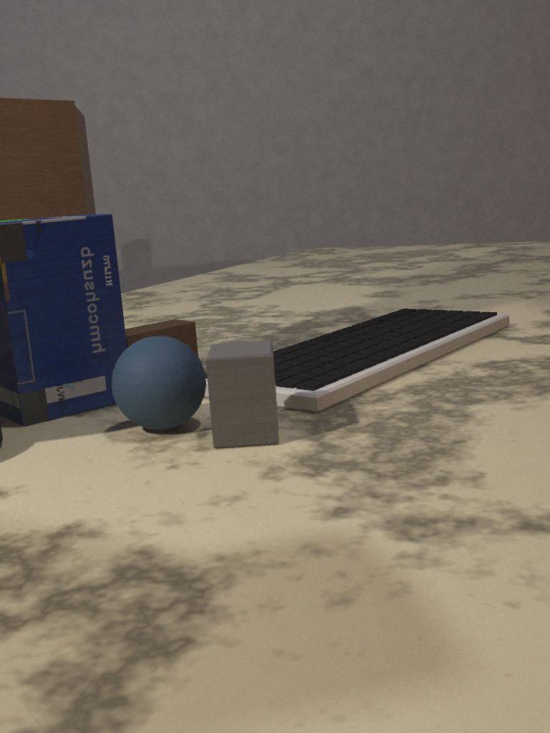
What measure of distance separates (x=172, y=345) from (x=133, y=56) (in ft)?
11.949

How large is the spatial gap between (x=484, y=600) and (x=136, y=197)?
151.86 inches

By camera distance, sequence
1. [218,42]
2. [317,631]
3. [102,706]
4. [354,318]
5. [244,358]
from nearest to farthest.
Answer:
[102,706]
[317,631]
[244,358]
[354,318]
[218,42]

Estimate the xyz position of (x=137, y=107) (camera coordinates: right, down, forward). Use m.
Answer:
(-0.649, -1.229, 3.915)

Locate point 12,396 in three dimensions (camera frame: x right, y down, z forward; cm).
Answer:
(-20.1, 2.3, 63.2)

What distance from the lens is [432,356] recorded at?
29.21 inches

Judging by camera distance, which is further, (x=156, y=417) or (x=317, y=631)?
(x=156, y=417)

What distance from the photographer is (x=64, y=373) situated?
64.0 cm

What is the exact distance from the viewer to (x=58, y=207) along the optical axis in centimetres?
149.0

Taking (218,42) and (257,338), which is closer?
(257,338)

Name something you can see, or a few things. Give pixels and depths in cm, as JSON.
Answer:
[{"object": "keyboard", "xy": [372, 353], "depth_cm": 71.4}, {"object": "block", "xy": [243, 394], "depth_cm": 53.1}]

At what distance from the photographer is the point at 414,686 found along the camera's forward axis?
0.275 meters

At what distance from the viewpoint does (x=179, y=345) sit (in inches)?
22.69

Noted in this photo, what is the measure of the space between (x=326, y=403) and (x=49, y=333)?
21.7cm

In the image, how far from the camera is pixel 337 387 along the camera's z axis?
62.3 centimetres

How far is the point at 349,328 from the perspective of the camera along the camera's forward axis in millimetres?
842

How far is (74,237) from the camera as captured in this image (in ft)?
2.068

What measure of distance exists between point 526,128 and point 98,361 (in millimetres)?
4016
